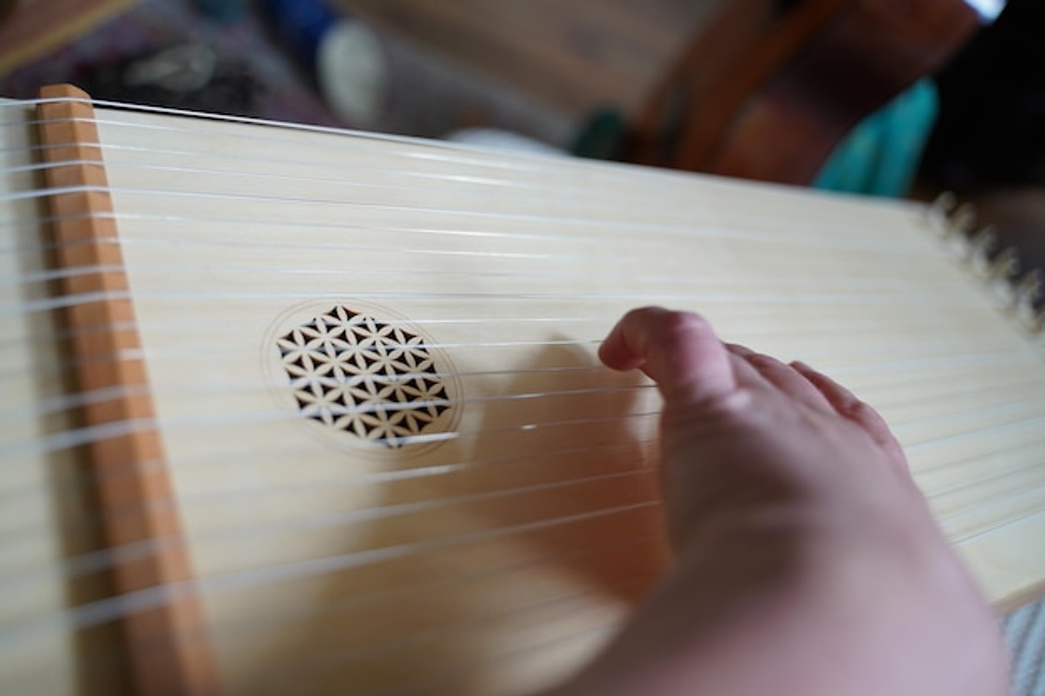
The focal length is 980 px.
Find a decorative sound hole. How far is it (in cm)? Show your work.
Pixel: (363, 376)
Edges: (279, 337), (443, 413)
Apparent span = √((443 - 279)² + (413 - 337)²) = 181 px
True span ≈ 6.5 cm
Depth = focal length · true span / apparent span = 980 · 6.5 / 181 = 35.2 cm
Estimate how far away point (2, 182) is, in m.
0.344
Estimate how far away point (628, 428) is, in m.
0.378
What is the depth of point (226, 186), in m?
0.377
